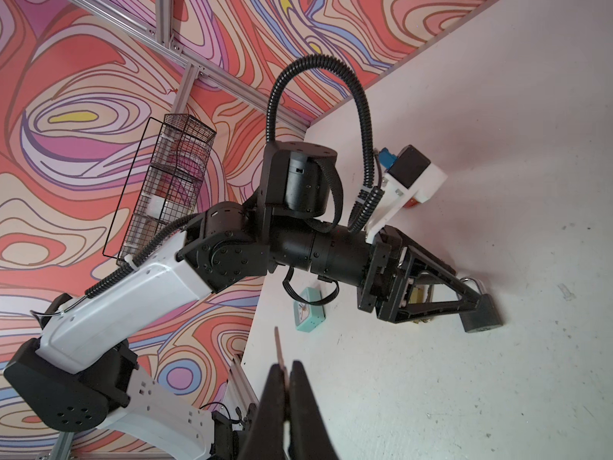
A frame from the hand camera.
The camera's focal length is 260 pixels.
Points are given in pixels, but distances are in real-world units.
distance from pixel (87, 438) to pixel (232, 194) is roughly 71.8cm
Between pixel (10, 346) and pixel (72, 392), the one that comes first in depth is pixel (72, 392).
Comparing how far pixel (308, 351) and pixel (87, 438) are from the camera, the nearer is pixel (308, 351).
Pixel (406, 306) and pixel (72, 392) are 35.3cm apart.
